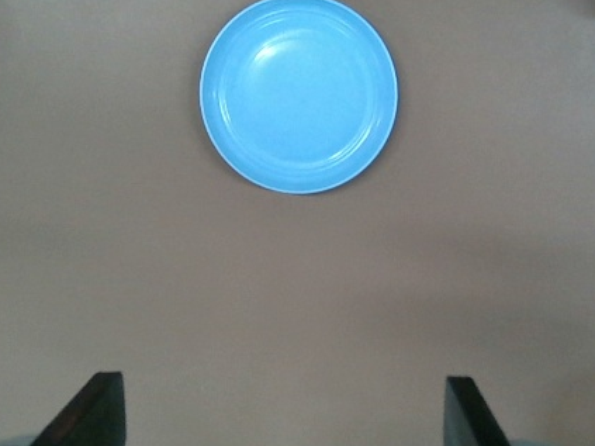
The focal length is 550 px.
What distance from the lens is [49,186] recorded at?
0.599 meters

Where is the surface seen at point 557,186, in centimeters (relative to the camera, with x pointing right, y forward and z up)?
(28.3, 57.4, 4.0)

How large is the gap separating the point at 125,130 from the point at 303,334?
29.7 centimetres

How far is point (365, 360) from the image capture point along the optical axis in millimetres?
635

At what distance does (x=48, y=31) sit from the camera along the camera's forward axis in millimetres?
557

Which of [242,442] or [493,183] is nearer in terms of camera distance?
[493,183]

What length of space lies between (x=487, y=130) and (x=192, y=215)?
0.331 metres

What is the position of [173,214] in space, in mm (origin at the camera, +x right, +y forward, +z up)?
(-134, 601, 10)

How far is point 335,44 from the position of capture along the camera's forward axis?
543mm

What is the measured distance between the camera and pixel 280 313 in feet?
2.047

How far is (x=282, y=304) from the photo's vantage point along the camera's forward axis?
2.039 feet

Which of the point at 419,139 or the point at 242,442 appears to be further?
the point at 242,442

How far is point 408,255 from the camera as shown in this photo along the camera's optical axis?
60.1 centimetres

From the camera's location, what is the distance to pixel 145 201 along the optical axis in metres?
0.598

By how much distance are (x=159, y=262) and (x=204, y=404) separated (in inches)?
7.09

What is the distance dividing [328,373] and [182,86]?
36.1 cm

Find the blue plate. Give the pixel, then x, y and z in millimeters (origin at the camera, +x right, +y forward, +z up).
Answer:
(298,93), at (2, 558, 134)

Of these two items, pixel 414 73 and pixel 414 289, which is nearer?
pixel 414 73
